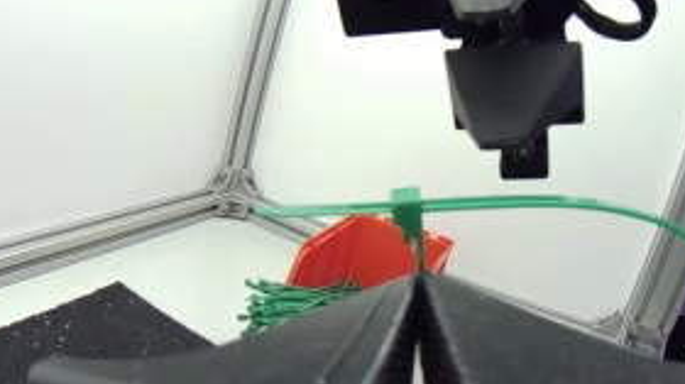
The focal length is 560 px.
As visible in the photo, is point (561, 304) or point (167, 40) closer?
point (167, 40)

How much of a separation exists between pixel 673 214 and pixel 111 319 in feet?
2.393

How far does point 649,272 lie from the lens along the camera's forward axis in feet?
2.308

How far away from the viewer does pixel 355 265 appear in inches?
31.63

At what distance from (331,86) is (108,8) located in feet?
1.281

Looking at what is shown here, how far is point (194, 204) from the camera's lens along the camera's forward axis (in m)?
0.881

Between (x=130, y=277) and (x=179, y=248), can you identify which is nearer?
(x=130, y=277)

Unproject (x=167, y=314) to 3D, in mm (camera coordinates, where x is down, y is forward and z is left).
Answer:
(147, 629, 210)

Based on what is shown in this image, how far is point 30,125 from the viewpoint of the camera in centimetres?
58.5

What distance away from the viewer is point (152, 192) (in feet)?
2.750

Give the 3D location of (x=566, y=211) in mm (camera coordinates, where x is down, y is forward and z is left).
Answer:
(33, 772, -328)

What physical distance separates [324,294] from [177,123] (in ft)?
1.232

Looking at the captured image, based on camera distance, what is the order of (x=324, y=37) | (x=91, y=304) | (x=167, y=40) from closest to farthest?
(x=91, y=304) → (x=167, y=40) → (x=324, y=37)

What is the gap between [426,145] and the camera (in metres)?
0.845

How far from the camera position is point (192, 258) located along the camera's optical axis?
2.577 ft

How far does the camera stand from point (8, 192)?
585mm

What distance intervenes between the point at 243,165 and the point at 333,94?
0.683 feet

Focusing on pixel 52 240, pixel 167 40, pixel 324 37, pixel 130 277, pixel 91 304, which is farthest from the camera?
pixel 324 37

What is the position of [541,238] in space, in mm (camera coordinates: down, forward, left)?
(74, 793, -296)

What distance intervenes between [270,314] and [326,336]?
45.7cm

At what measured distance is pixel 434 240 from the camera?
2.422 ft

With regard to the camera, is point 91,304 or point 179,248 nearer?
point 91,304

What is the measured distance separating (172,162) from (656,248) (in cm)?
74.2
